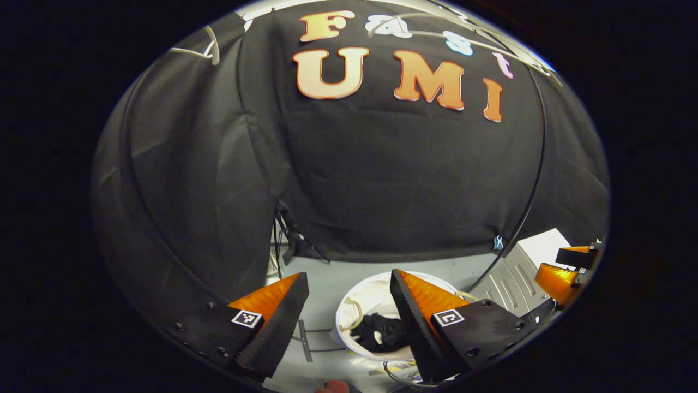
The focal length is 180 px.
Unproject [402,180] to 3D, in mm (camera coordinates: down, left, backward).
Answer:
(-105, -275, -866)

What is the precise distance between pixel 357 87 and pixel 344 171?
47.2cm

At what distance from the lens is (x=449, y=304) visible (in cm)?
7.6

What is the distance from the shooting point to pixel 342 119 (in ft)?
2.34

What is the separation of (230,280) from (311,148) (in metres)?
0.86

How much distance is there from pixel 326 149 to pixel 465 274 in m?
1.46

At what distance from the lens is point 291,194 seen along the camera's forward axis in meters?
0.98

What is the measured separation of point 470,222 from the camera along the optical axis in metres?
1.00

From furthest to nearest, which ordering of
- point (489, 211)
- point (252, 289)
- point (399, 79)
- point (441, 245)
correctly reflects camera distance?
1. point (441, 245)
2. point (489, 211)
3. point (252, 289)
4. point (399, 79)

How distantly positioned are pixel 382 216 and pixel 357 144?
498 mm

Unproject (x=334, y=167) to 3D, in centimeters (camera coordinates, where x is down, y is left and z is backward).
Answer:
(-17.5, 7.1, -85.5)

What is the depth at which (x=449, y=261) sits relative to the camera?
1.19 m

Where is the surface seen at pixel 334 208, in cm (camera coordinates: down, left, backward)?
(6.1, 8.6, -99.9)

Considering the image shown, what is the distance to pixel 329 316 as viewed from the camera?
86.1cm

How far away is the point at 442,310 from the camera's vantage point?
0.236 feet

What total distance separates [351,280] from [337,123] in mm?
1112

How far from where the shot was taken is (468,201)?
0.90 m

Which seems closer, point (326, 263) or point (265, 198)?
point (265, 198)

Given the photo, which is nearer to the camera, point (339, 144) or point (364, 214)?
point (339, 144)

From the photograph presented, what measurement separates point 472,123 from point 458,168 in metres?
0.30

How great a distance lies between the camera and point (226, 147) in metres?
0.62

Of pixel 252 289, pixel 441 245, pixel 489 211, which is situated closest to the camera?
pixel 252 289

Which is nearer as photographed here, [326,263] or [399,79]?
[399,79]
